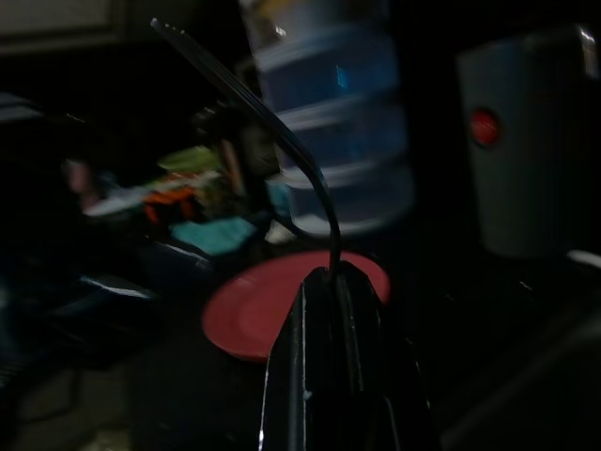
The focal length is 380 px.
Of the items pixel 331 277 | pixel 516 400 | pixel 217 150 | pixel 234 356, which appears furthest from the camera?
pixel 217 150

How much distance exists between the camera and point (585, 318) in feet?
1.183

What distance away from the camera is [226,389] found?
34.6 centimetres

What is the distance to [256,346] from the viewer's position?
385mm

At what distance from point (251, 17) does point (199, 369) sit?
1.734ft

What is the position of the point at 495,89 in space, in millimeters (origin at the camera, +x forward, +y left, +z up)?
(387, -202, 130)

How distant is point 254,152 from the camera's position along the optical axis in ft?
2.729

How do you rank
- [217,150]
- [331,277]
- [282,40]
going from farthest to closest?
[217,150]
[282,40]
[331,277]

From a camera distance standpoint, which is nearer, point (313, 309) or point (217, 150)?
point (313, 309)

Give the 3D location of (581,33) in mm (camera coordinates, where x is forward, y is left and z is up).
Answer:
(273, -205, 132)

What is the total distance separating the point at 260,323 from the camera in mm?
430

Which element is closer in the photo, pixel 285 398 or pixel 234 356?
pixel 285 398

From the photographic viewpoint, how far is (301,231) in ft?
2.280

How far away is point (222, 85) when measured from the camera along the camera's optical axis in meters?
0.076

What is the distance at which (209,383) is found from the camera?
0.358 metres

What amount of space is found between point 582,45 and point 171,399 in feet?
1.451

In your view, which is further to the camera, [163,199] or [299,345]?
[163,199]

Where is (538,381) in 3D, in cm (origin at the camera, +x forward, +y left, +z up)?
(32.4, -20.8, -14.3)

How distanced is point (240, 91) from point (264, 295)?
0.436 meters

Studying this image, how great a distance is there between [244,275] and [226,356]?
0.138 meters

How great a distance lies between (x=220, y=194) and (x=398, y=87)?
1.577 ft

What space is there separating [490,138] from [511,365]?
231 millimetres

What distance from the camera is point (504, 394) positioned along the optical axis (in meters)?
0.309
